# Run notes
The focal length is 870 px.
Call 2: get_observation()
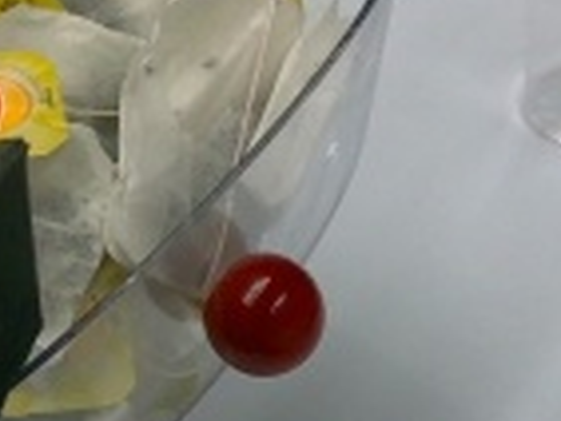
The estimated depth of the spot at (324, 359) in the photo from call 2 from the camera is 254 mm.
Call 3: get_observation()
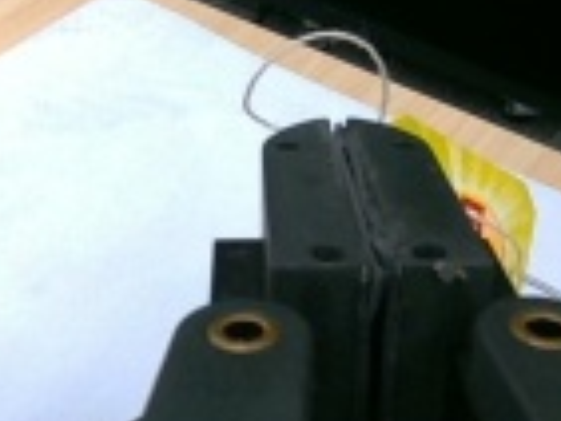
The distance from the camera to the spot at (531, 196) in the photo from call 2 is 284 mm.
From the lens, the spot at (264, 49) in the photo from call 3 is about 427 mm away.
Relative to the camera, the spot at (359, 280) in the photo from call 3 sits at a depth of 81 mm.
